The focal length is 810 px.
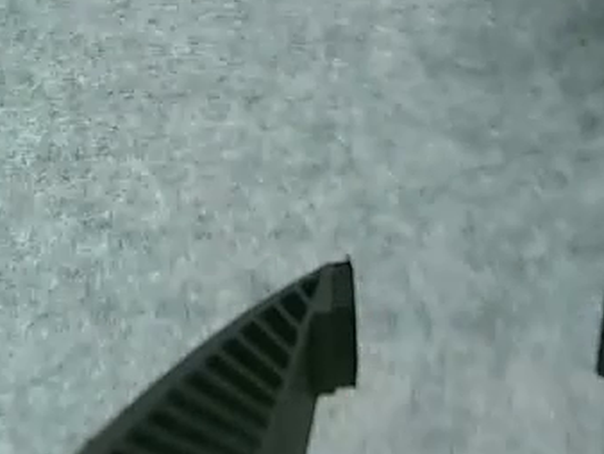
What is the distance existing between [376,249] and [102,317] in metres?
0.09

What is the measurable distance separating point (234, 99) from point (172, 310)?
0.229 feet

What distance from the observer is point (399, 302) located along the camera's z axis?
0.25 meters

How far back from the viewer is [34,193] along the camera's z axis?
0.911ft

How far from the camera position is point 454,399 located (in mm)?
246

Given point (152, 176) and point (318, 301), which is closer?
point (318, 301)

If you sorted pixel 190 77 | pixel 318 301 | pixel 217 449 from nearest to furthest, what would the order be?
pixel 217 449 < pixel 318 301 < pixel 190 77

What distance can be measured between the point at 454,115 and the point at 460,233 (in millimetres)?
36

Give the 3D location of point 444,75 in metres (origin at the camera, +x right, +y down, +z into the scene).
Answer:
(0.043, -0.046, 0.240)

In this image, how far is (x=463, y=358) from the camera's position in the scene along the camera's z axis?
9.61 inches

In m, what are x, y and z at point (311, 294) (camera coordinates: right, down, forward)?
(0.002, 0.010, 0.128)

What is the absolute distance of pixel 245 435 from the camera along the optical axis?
9.8 cm

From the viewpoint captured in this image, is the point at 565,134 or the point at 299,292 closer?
the point at 299,292

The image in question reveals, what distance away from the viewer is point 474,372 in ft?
0.80

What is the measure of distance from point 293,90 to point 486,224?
7.3 cm

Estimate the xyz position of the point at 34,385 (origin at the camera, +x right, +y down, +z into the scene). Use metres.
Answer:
(-0.085, 0.050, 0.281)

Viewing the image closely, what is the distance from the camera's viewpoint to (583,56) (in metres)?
0.23

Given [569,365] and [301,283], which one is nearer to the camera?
[301,283]

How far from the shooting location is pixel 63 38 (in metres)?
0.27

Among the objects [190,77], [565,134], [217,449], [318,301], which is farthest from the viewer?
[190,77]

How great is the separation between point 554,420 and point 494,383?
21 millimetres

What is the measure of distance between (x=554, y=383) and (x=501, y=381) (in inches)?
0.62

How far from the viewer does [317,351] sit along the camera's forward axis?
0.397 ft
